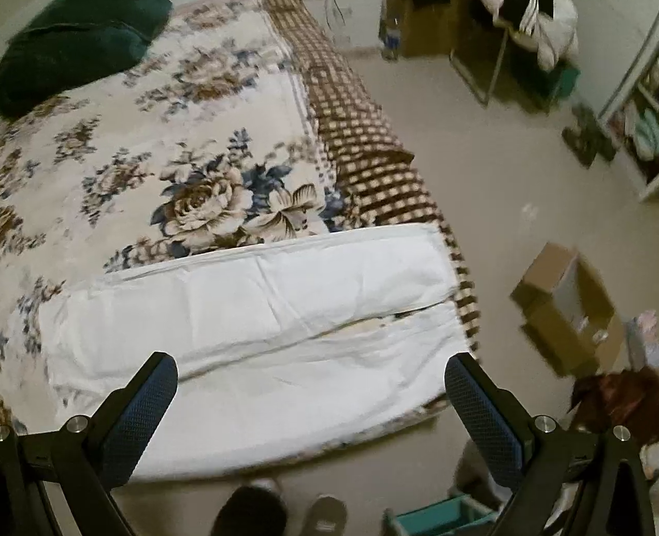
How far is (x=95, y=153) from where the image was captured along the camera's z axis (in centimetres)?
60.5

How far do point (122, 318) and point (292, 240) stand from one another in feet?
1.066

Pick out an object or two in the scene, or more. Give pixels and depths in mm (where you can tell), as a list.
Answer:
- teal basket (438, 527)
- cardboard box (564, 310)
- pants (261, 320): 466 mm

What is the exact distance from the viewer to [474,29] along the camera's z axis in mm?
1340

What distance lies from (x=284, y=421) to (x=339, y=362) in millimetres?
125

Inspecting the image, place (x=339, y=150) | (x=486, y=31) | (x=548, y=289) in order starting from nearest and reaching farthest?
(x=339, y=150) < (x=548, y=289) < (x=486, y=31)

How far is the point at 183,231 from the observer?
1.686 ft

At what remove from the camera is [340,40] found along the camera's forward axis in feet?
4.574

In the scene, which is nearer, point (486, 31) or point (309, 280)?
point (309, 280)

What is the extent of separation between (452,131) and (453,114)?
14.2 centimetres

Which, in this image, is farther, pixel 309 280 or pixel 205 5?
pixel 205 5

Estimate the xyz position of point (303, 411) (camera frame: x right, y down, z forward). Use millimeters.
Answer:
(-36, 217, 444)

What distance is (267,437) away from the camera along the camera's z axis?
432 millimetres

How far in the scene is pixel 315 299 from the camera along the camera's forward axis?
1.553 ft

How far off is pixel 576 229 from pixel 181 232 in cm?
158.9

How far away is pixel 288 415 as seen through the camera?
44.2cm

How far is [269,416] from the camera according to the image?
1.449 ft

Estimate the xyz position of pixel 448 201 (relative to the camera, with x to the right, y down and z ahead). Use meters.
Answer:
(0.477, -0.262, 1.189)
